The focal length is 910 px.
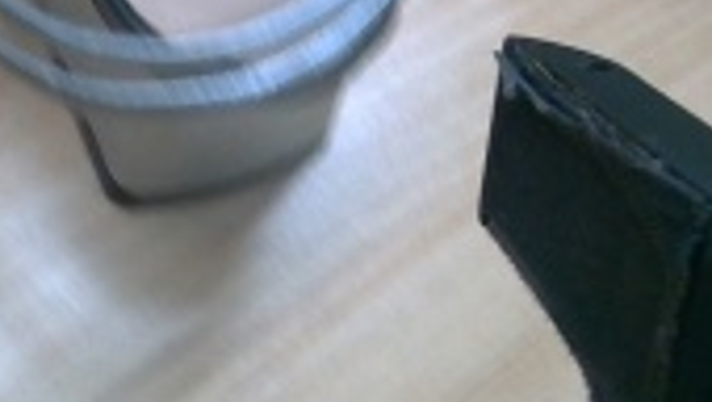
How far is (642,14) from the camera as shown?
0.25 metres

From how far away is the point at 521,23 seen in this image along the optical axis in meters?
0.23

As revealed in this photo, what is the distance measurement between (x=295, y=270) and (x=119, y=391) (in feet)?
0.14

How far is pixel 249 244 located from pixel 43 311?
0.140ft

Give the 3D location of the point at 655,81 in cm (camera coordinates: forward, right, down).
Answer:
(23.9, 7.1, -3.0)

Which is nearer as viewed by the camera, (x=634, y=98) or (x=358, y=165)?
(x=634, y=98)

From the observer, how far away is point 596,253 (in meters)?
0.09

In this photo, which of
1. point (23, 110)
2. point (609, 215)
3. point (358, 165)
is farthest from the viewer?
point (358, 165)

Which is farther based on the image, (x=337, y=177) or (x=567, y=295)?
(x=337, y=177)

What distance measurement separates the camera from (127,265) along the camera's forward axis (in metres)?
0.17

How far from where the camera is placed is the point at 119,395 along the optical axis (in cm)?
16.1

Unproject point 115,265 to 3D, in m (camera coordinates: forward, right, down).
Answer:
(0.171, -0.046, 0.013)

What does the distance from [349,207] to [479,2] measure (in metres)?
0.07

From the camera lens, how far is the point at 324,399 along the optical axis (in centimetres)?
17.5

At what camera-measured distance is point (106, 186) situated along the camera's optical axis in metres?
0.18

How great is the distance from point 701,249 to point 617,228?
0.035ft

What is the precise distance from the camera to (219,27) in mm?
139

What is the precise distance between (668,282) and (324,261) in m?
0.11

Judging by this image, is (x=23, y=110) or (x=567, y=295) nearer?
(x=567, y=295)

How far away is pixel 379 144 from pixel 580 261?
11.0 cm

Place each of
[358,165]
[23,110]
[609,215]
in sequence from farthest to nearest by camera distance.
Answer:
[358,165] > [23,110] > [609,215]

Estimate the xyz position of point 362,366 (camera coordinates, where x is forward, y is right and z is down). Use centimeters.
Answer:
(18.0, 0.0, 3.1)

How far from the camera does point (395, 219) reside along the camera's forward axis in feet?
0.65
